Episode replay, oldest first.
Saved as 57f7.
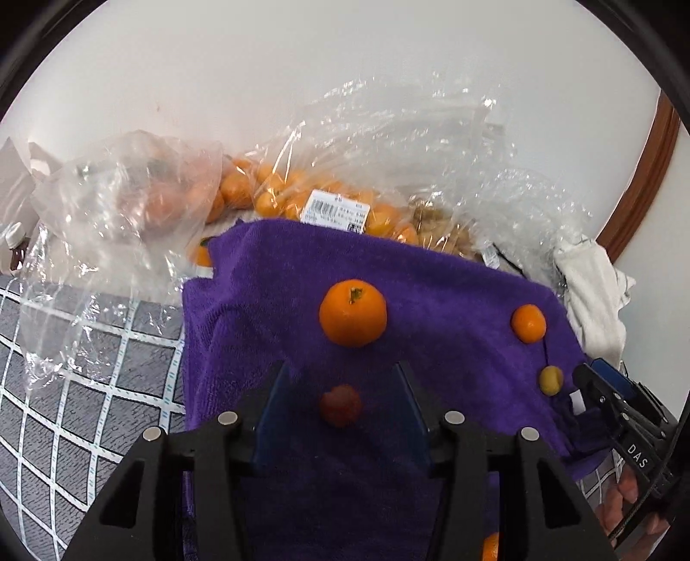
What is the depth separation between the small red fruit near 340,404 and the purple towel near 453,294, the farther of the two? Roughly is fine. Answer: About 99 millimeters further away.
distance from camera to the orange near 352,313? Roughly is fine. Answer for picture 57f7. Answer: It's 150 millimeters away.
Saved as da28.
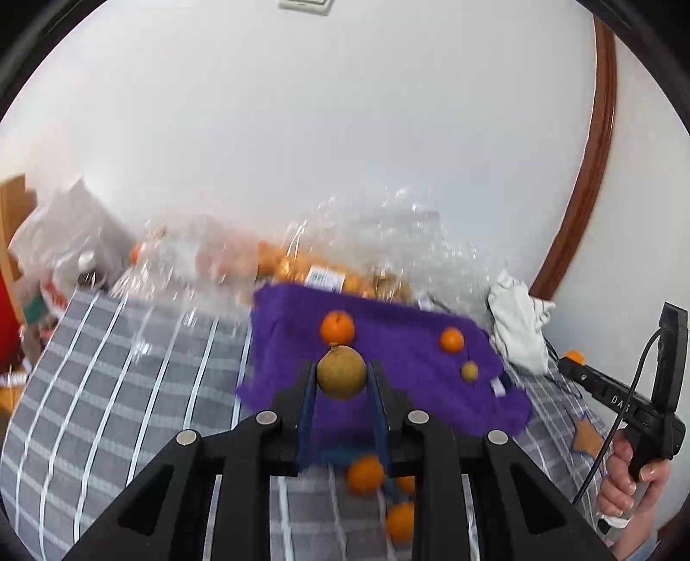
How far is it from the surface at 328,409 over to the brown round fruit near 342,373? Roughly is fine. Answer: 141 millimeters
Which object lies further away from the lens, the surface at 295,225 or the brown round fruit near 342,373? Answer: The farther one is the surface at 295,225.
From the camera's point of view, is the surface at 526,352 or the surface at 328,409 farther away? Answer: The surface at 526,352 is the farther one.
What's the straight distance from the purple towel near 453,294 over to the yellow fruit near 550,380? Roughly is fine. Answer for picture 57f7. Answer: Roughly 128 millimeters in a straight line.
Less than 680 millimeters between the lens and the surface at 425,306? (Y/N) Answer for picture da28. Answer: Y
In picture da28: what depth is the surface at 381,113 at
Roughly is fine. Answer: Roughly 373 millimeters.
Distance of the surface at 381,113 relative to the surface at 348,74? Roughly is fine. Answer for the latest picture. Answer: Estimated: 94 millimeters.
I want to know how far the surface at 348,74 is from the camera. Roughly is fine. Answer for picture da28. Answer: Maybe 324 millimeters.
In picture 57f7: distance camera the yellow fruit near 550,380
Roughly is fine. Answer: It's 175 millimeters away.
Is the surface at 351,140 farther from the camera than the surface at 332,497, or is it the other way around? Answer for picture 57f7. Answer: the surface at 351,140
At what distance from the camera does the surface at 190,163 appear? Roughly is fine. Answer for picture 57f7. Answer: The surface at 190,163 sits about 192 millimeters away.
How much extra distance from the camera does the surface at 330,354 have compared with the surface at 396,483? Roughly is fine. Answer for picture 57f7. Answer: Estimated 44 millimeters.
